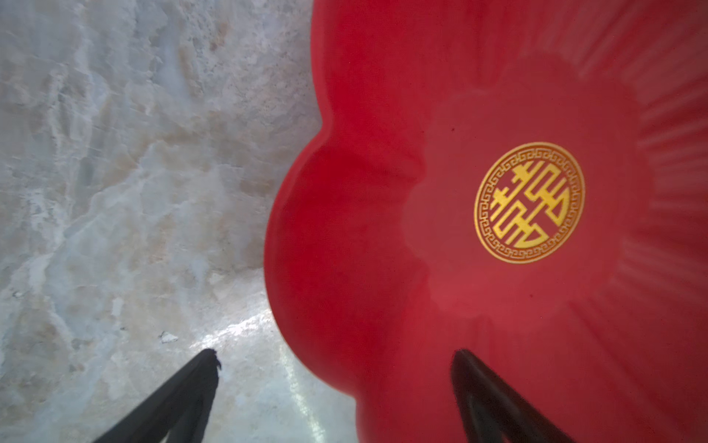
Do you need to move left to be aligned with the red plate at pixel (382, 192)? No.
How far away along the pointing direction is the red plate at pixel (382, 192) from the gripper fingertips? Around 2.0 inches forward.
For the tool to point directly at the red plate at pixel (382, 192), does it move up or down in the camera picture? Up, in the camera frame.
